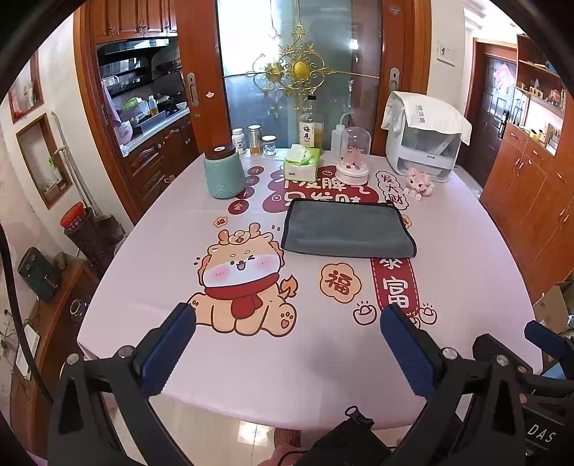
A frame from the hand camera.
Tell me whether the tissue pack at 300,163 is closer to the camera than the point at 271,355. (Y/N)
N
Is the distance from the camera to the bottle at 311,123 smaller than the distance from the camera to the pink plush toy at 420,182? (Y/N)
N
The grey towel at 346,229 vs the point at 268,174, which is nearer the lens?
grey towel at 346,229
